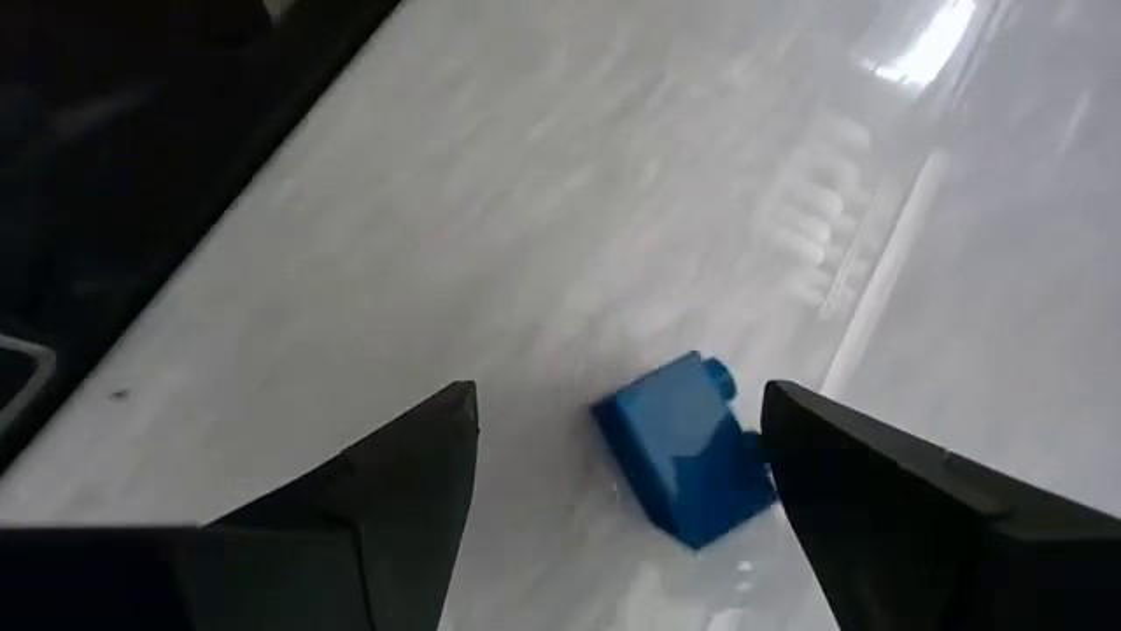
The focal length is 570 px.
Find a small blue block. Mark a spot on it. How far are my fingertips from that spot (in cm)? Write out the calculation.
Where the fingertips would meet: at (615, 415), depth ≈ 10.9 cm
Small blue block: at (690, 460), depth ≈ 10.1 cm
Ahead = object depth − fingertip depth = 10.1 − 10.9 = -0.8 cm
Right of the fingertips ≈ 1.3 cm
Down from the fingertips ≈ 0.7 cm
Straight-line distance = √(ahead² + right² + down²) = √((-0.8)² + 1.3² + 0.7²) = 1.7 cm
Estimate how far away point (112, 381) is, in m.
0.13
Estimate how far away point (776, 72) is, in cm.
15.7
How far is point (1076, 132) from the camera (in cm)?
16.0
